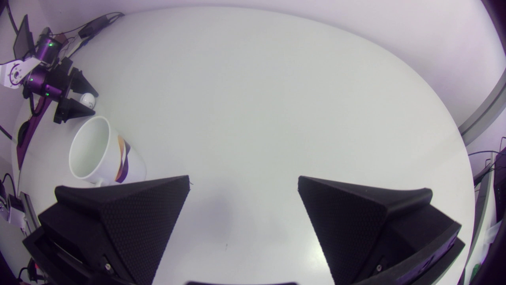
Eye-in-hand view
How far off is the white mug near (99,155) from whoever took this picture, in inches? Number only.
7.5
